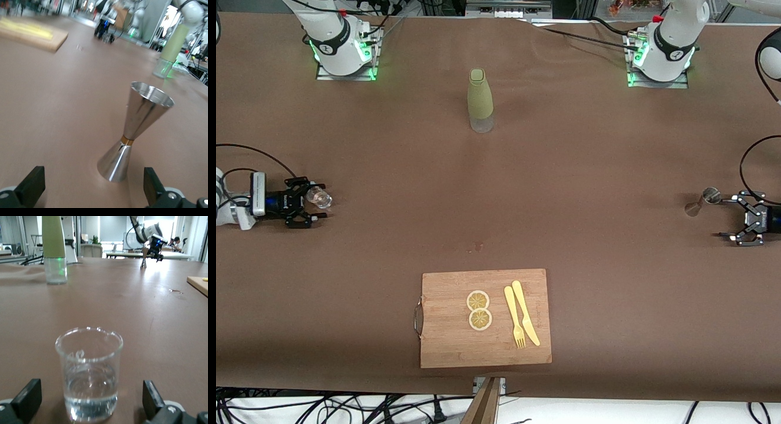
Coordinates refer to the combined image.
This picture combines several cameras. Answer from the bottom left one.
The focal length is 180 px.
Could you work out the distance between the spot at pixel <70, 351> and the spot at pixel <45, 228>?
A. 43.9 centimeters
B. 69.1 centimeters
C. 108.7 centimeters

A.

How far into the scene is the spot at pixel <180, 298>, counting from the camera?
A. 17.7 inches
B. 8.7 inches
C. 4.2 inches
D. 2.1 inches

A.

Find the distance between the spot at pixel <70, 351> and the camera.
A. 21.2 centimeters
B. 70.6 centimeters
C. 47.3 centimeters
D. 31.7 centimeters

A.

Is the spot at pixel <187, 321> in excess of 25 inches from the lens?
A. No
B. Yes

A.

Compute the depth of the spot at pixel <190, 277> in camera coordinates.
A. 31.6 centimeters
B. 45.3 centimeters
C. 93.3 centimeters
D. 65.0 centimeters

D.

